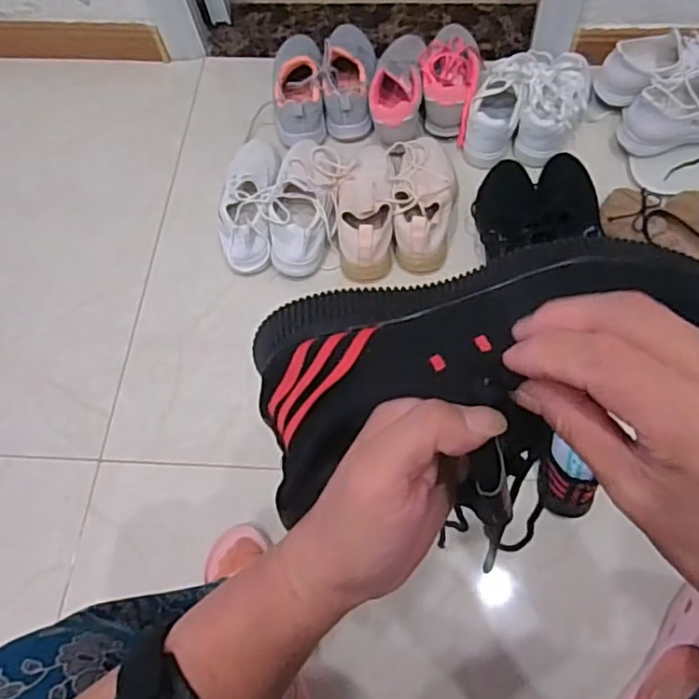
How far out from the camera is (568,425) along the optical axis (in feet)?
0.78

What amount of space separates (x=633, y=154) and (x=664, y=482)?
0.91 meters

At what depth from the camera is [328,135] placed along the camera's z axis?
1.05 m

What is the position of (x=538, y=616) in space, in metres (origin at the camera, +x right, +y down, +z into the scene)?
(0.228, 0.317, 0.762)

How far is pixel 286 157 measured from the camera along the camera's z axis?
1.01 m

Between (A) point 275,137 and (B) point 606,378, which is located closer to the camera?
(B) point 606,378

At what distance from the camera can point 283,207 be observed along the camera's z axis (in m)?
0.94

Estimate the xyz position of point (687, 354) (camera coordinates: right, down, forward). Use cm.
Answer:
(11.2, 0.1, 20.1)

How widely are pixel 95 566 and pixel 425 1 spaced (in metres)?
1.12

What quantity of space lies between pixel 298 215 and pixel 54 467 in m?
0.49

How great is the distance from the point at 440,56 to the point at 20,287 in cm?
78.5

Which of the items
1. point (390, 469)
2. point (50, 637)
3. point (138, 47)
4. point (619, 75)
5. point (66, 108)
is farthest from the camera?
point (138, 47)

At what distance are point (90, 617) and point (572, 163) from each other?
882mm

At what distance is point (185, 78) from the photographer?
3.806 ft

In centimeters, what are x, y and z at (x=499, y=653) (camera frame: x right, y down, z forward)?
(17.9, 35.6, 75.8)

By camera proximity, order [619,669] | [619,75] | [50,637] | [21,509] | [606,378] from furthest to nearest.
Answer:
[619,75] > [21,509] > [619,669] > [50,637] > [606,378]

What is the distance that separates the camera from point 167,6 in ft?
3.52

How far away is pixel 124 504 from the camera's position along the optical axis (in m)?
0.87

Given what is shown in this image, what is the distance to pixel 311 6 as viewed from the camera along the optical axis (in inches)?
47.22

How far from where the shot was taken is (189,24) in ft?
3.61

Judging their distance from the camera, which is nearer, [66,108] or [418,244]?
[418,244]

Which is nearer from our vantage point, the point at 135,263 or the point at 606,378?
the point at 606,378

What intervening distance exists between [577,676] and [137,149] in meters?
1.04
